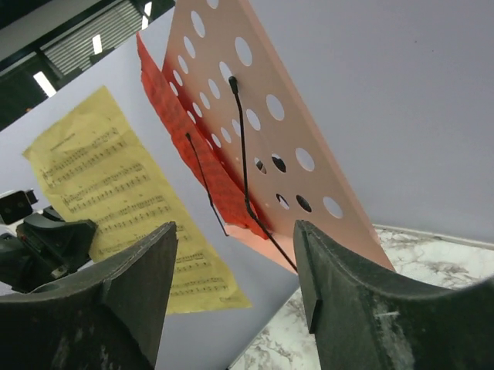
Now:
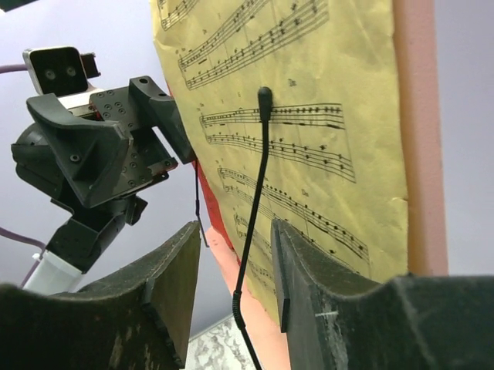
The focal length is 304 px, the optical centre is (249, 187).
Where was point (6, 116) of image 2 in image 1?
hidden
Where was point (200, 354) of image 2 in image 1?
[249, 366]
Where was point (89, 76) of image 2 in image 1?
moved
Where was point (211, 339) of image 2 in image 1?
[255, 350]
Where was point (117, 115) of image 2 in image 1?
hidden
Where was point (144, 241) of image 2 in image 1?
hidden
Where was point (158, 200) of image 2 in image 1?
hidden
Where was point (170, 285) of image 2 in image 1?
on the gripper
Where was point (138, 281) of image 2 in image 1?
on the gripper
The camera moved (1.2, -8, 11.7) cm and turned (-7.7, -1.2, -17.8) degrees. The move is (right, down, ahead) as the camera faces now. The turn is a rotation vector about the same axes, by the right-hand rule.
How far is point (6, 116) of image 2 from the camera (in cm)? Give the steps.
In image 1: hidden, so can't triangulate
Estimated depth ~ 65.1 cm
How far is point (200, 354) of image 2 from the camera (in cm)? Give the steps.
In image 1: (249, 366)
Lens distortion: small
Without the rotation = (249, 366) rotated by (7.7, 1.2, 17.8) degrees = (210, 308)
Disparity in y = 308 - 354 = -46 px
Pixels from centre = 308 - 187 = 121 px
Depth = (focal length * move down - pixels from centre * move ahead) / disparity = (304 * (-8) - 121 * 11.7) / (-46) = (-2432 - 1415.7) / (-46) = -3847.7 / (-46) = 83.6 cm
